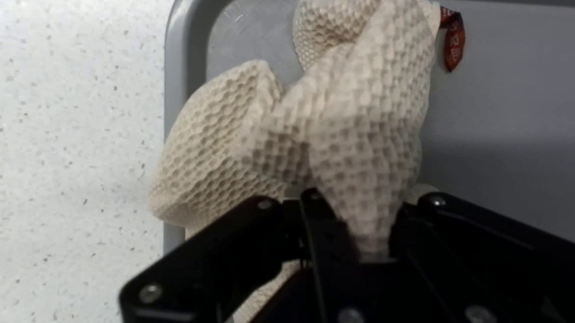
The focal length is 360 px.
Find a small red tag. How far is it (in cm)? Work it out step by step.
Position in the image: (454, 40)
Edge pixels: (449, 9), (456, 66)
Apparent size = √((456 − 449)² + (66 − 9)²) = 57 px
Physical size ≈ 3.2 cm
Distance from the camera = focal length × physical size ÷ apparent size = 360 × 3.2 ÷ 57 = 20.2 cm
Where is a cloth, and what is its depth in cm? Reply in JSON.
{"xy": [372, 85], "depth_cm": 12.3}
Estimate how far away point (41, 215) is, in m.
0.21
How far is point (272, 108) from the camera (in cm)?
13.5
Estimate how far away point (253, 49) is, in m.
0.20
